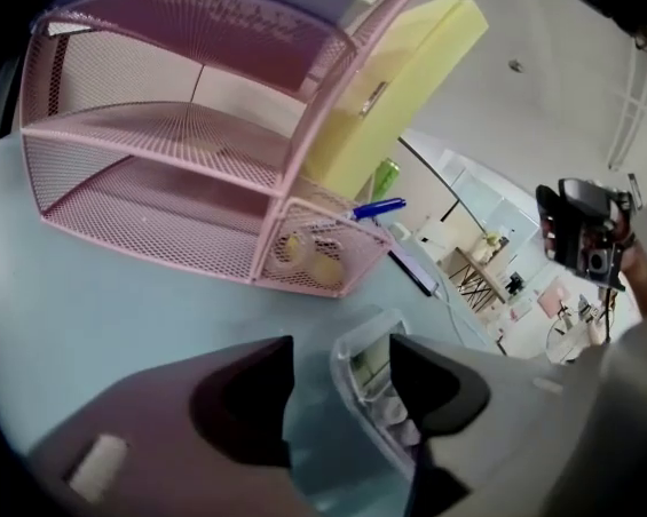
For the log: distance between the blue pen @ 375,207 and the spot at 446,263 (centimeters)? 163.3
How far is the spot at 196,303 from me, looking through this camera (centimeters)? 10.8
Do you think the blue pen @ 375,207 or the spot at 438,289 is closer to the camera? blue pen @ 375,207
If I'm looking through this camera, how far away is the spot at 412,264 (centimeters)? 32.2
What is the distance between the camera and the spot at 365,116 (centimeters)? 11.4
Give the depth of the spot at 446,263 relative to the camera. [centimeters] 136.3
